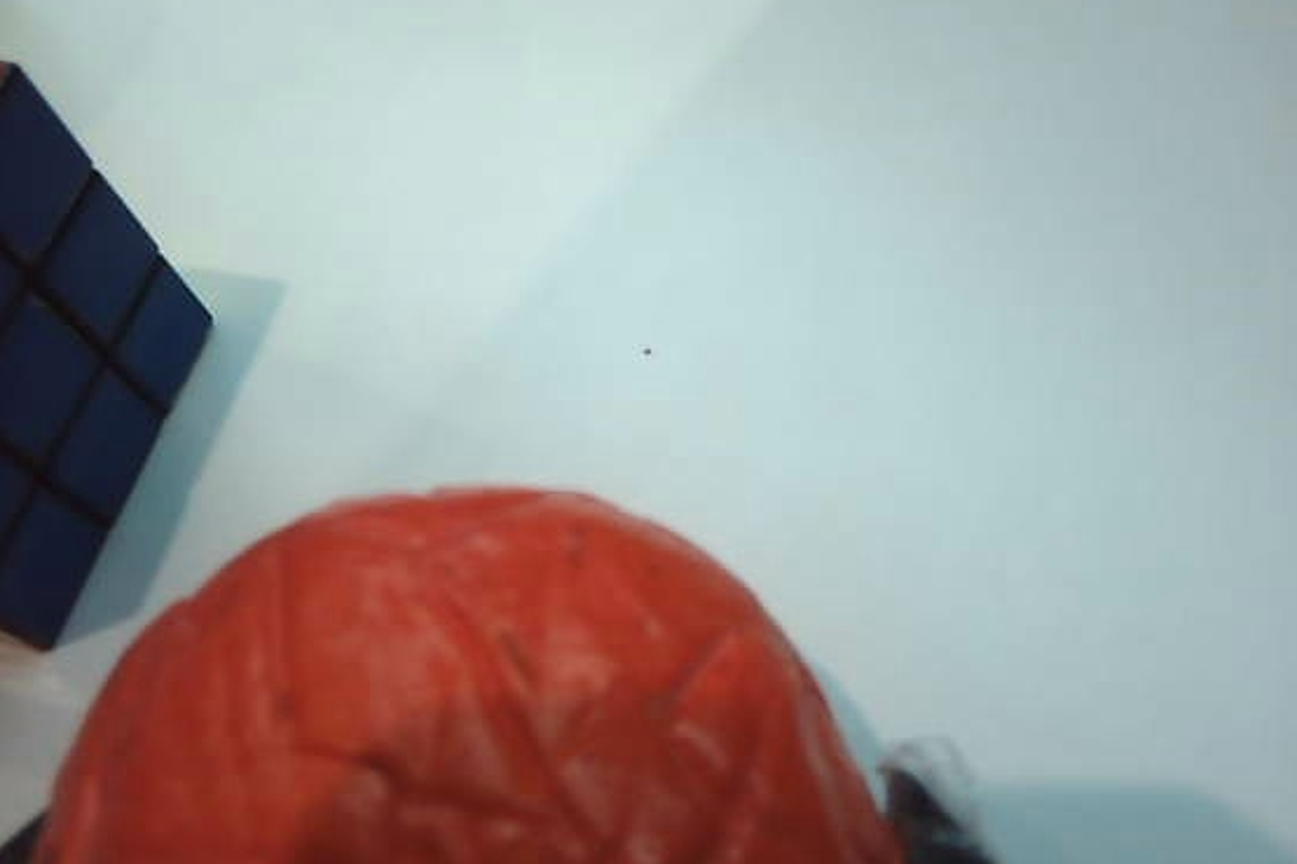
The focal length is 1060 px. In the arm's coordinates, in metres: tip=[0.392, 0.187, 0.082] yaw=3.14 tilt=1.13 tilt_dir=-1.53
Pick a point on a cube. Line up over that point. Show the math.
Cube: pixel (24, 333)
Going straight down, the gripper lands at: (508, 792)
Gap right in the picture ≈ -0.066 m
Gap up in the picture ≈ 0.056 m
Picture right, in the arm's axes = (cos(yaw), sin(yaw)) = (cos(3.14), sin(3.14)) = (-1.000, 0.002)
Picture up, in the arm's axes = (-sin(yaw), cos(yaw)) = (-0.002, -1.000)
Move = gap right × picture right + gap up × picture up = -0.066 × (-1.000, 0.002) + 0.056 × (-0.002, -1.000) = (0.066, -0.056) m
Goal = tip + move = (0.392, 0.187) + (0.066, -0.056) = (0.458, 0.131) m
Distance to move = √(0.066² + (-0.056)²) = 0.087 m
Lined up before moving (within 0.02 m)? 0.087 ≥ 0.02, so no
